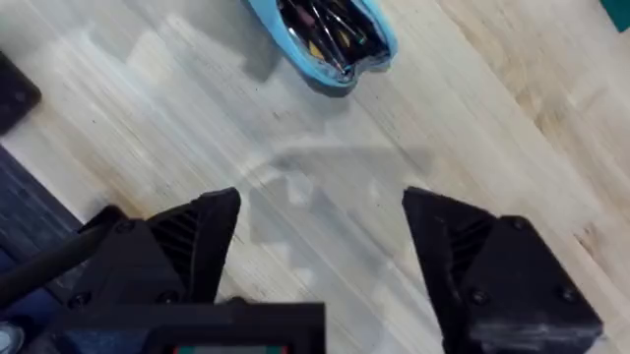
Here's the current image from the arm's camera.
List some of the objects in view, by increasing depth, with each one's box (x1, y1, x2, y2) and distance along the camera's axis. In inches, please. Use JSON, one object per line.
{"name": "blue pencil case", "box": [248, 0, 398, 89], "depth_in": 13.8}
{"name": "black smartphone", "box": [0, 52, 41, 135], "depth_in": 14.5}

